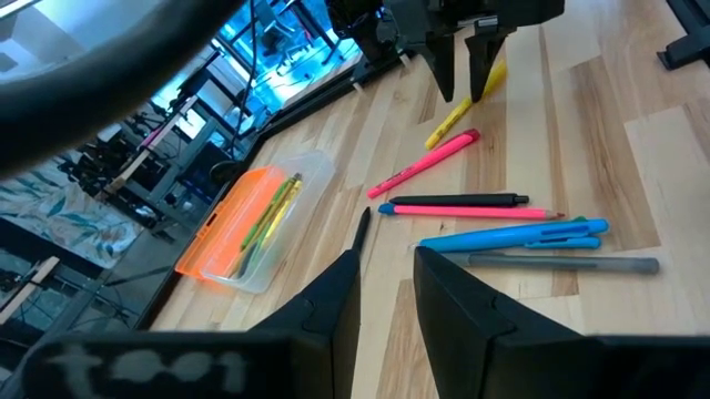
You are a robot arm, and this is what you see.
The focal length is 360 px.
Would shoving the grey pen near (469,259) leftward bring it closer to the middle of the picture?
yes
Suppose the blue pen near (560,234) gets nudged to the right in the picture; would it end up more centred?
no
